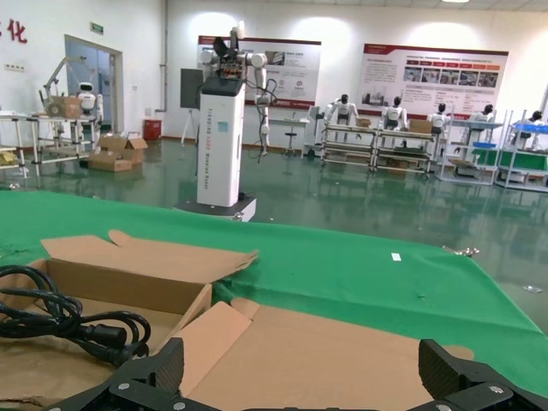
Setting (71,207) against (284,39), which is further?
(284,39)

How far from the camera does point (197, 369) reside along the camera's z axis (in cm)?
32.4

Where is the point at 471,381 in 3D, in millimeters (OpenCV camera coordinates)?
(70, 62, 118)

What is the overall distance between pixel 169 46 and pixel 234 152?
529.4 centimetres

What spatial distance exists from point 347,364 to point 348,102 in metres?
6.260

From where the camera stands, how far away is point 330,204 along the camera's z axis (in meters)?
3.901

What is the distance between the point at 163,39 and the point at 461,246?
21.446 feet

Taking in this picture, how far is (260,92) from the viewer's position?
275.0cm

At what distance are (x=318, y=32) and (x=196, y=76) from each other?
2.401 meters

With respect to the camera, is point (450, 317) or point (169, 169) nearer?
point (450, 317)

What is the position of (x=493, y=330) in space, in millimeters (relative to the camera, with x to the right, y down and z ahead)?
(310, 176, 472)

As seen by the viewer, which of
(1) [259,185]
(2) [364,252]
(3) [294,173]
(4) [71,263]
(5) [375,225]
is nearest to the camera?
(4) [71,263]

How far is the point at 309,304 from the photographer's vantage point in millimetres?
507

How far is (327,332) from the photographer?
0.435 m

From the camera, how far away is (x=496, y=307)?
20.92 inches

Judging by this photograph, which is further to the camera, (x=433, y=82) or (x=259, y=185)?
(x=433, y=82)

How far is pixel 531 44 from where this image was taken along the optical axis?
5533 millimetres

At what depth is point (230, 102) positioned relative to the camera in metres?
2.437

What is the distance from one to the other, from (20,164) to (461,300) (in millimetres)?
4906

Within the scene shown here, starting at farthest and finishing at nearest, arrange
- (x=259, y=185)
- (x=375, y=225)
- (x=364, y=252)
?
(x=259, y=185)
(x=375, y=225)
(x=364, y=252)

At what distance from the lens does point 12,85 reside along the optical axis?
449.9cm

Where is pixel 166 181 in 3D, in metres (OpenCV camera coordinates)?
(-1.404, -0.329, 4.307)

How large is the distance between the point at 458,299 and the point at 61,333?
569 millimetres
